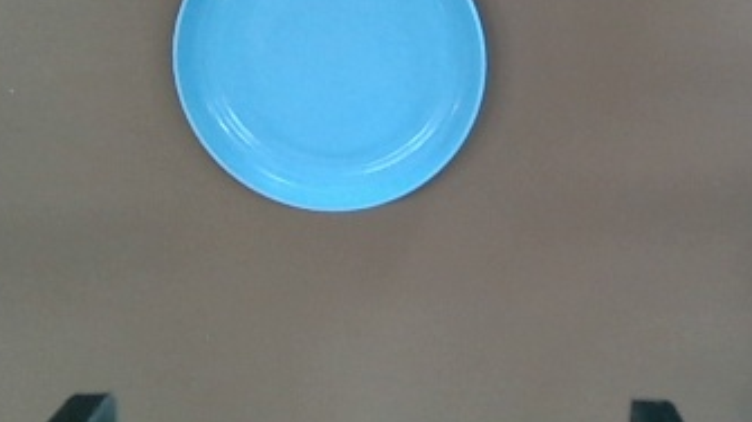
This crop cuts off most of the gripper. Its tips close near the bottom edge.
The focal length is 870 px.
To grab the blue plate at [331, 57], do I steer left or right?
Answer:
left
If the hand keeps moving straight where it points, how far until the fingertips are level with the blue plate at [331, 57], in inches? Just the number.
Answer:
16.2
